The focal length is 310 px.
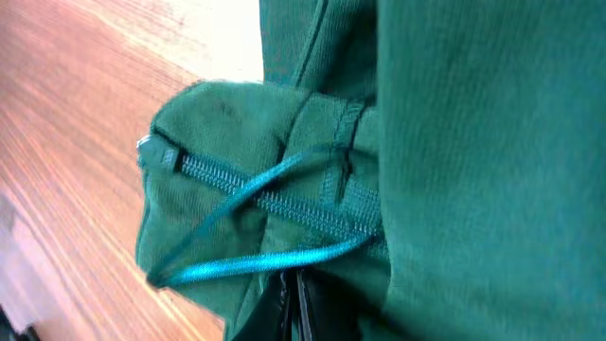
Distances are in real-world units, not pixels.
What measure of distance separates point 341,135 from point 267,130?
0.087 feet

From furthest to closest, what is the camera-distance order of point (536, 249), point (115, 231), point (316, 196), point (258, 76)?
point (115, 231)
point (258, 76)
point (316, 196)
point (536, 249)

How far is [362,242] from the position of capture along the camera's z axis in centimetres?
9.7

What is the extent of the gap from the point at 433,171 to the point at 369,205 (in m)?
0.022

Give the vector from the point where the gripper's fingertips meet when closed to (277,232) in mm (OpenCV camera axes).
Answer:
(-8, -12, 15)

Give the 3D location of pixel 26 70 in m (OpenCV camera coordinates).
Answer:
(-0.238, -0.086, 0.266)

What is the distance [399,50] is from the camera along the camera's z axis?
0.083 m

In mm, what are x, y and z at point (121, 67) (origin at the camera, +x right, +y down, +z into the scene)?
(-113, -64, 193)

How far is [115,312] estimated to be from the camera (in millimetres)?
235

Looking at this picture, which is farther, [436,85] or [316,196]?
[316,196]

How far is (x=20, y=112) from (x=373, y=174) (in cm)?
34.5

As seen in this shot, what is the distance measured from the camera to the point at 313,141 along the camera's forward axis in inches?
4.10

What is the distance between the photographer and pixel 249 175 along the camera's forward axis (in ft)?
0.359

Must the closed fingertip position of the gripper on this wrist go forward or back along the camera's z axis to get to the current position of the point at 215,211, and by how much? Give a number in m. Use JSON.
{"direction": "forward", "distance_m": 0.022}

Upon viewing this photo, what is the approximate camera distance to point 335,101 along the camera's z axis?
0.103 metres

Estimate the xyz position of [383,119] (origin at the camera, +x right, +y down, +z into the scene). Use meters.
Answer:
(0.024, -0.014, 0.089)

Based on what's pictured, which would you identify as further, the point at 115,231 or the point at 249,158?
the point at 115,231

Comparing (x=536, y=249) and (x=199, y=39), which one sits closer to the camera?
(x=536, y=249)

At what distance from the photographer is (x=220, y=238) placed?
0.119m

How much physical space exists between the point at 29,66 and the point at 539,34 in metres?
0.351

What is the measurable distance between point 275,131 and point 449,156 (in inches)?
2.22

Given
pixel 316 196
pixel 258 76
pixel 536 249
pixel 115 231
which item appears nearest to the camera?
pixel 536 249

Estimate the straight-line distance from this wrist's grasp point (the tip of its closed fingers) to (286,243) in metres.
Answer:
0.017

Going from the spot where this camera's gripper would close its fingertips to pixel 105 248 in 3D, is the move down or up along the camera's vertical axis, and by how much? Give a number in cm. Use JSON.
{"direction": "down", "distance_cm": 2.5}

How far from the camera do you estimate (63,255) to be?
0.888 feet

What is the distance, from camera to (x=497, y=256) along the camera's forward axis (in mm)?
83

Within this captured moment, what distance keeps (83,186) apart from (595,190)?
0.289 metres
